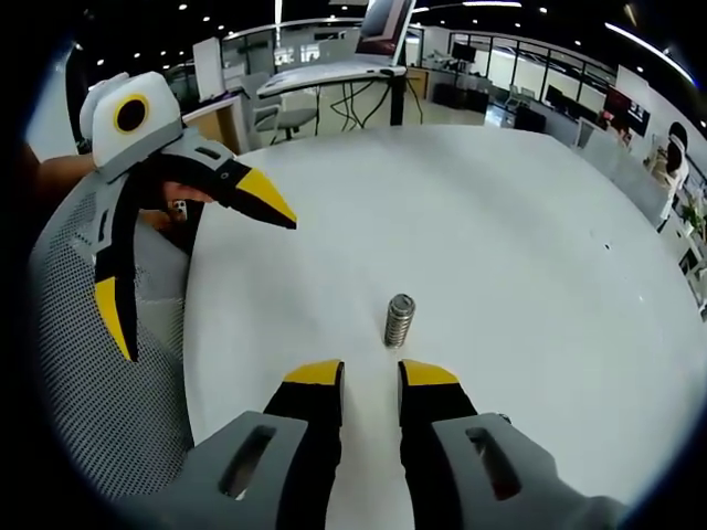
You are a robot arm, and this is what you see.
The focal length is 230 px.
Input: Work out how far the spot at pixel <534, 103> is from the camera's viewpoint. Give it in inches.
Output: It's 111.8 inches away.
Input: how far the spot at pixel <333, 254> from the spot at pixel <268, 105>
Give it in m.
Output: I'd say 2.214 meters.
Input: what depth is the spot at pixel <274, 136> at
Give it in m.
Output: Estimated at 1.825 meters.
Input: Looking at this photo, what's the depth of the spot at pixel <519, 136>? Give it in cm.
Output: About 55.5 centimeters.
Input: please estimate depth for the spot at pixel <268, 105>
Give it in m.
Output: It's roughly 1.694 meters from the lens.
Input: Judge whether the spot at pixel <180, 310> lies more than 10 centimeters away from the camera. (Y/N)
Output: Y
